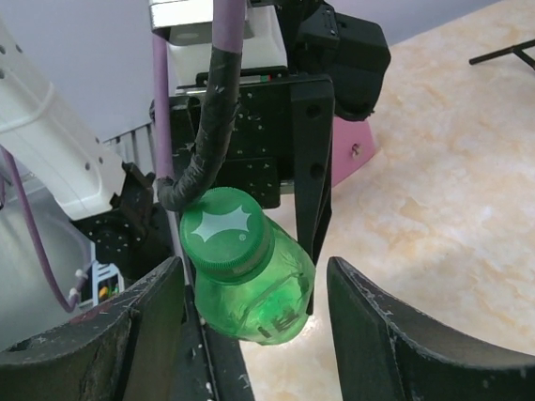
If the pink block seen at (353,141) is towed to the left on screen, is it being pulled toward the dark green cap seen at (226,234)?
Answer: Yes.
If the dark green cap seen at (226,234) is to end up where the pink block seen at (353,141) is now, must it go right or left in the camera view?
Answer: Right.
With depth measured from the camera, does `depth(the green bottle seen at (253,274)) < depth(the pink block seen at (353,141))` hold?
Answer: Yes.
